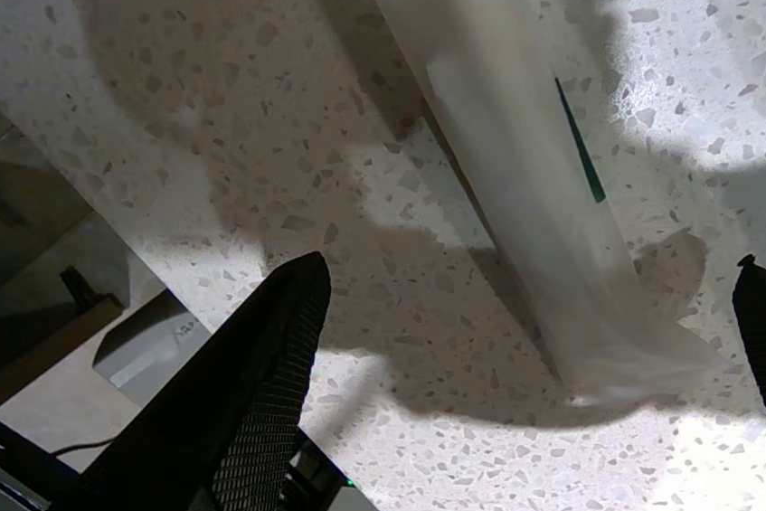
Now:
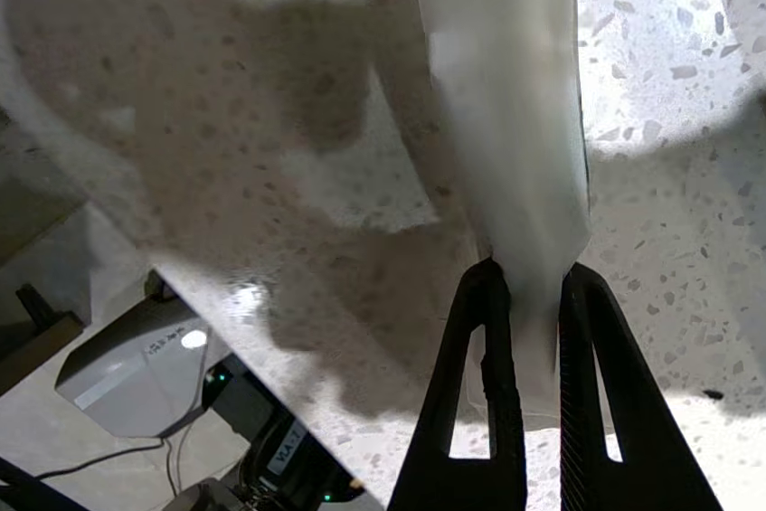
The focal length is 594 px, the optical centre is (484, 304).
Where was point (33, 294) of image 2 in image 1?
[75, 276]
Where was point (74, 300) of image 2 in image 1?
[114, 283]
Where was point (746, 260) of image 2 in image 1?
[717, 229]
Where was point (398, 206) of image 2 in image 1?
[345, 166]
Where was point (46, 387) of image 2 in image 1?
[86, 366]
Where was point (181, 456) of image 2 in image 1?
hidden
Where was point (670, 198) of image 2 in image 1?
[631, 160]
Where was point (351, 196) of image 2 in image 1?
[297, 155]
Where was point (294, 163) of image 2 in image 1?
[239, 120]
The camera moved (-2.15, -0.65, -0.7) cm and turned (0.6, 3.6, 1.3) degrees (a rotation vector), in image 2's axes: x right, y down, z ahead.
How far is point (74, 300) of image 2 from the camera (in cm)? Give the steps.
Same point in image 1: (114, 283)
Lens distortion: small
Without the rotation = (114, 283) rotated by (-0.6, -3.6, -1.3) degrees = (60, 298)
Parallax in x = 60 - 74 = -14 px
Pixels from centre = 60 - 484 = -424 px
Depth = (focal length · move right - pixels from centre · move ahead) / parallax = (594 · (-2.15) - (-424) · (-0.7)) / (-14) = (-1277.1 - 296.8) / (-14) = -1573.9 / (-14) = 112.4 cm
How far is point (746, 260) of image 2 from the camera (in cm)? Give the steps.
Same point in image 1: (717, 229)
Lens distortion: small
Without the rotation = (717, 229) rotated by (-0.6, -3.6, -1.3) degrees = (673, 232)
Parallax in x = 673 - 746 = -73 px
Pixels from centre = 673 - 484 = 189 px
Depth = (focal length · move right - pixels from centre · move ahead) / parallax = (594 · (-2.15) - 189 · (-0.7)) / (-73) = (-1277.1 - (-132.3)) / (-73) = -1144.8 / (-73) = 15.7 cm
